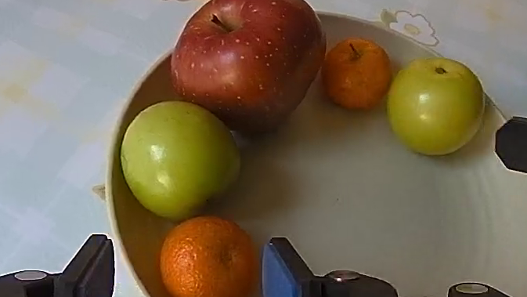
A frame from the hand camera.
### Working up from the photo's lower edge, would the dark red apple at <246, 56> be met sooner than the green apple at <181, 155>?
no

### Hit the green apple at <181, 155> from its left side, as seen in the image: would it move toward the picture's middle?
yes

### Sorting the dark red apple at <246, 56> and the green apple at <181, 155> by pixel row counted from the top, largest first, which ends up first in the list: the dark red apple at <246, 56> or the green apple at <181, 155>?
the green apple

